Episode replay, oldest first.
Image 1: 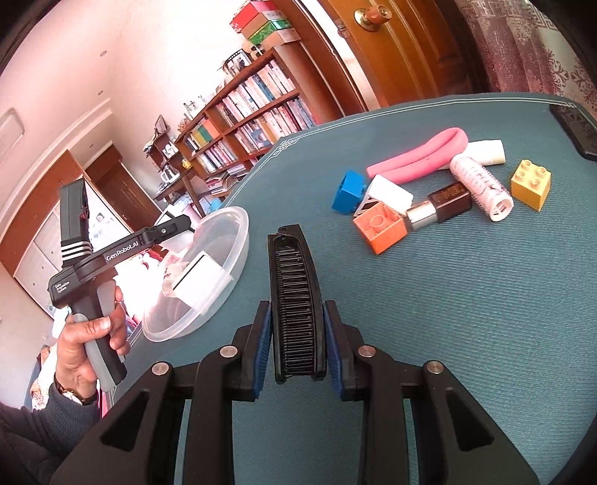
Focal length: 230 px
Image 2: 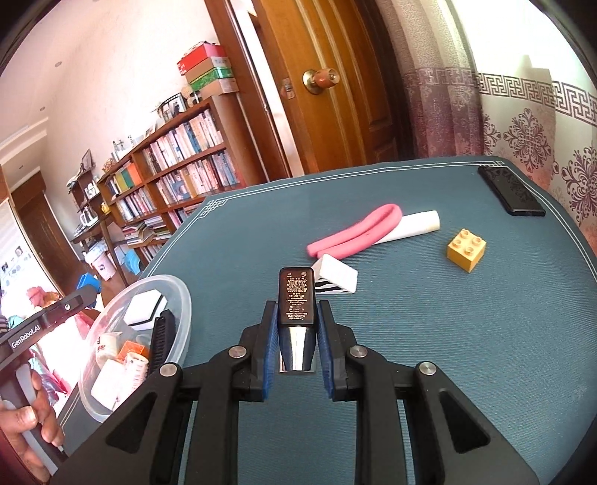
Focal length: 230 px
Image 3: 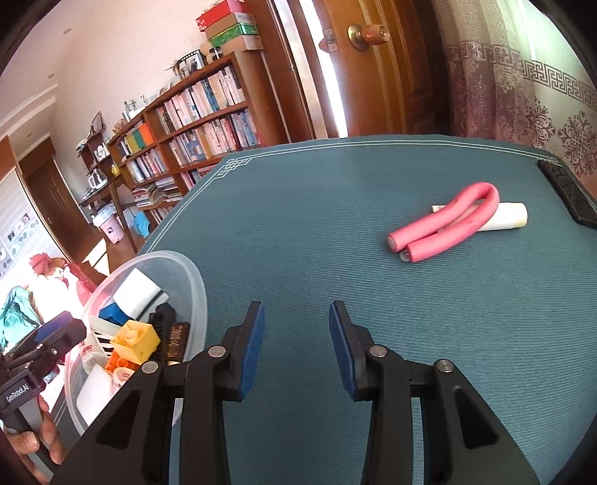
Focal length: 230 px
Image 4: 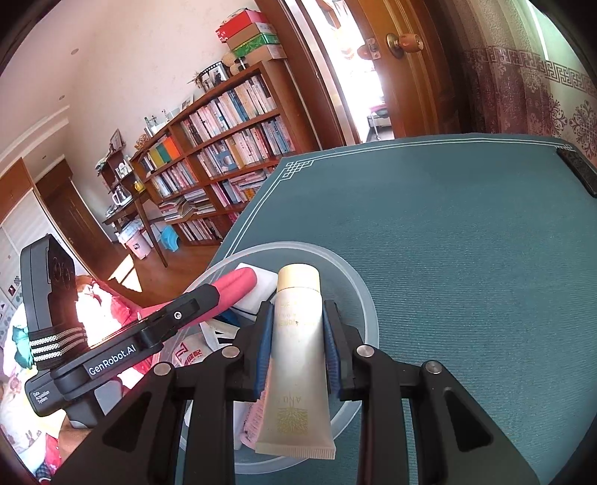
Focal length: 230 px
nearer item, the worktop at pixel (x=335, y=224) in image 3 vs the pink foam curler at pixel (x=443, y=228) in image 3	The pink foam curler
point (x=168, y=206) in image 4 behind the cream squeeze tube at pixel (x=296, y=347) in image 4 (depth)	173.1 cm
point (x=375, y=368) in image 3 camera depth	6.9 cm
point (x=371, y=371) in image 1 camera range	6.7 cm
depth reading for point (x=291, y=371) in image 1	9.7 cm
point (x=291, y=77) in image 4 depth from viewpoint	96.4 cm
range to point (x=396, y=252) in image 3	18.0 cm
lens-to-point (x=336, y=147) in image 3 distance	37.0 cm
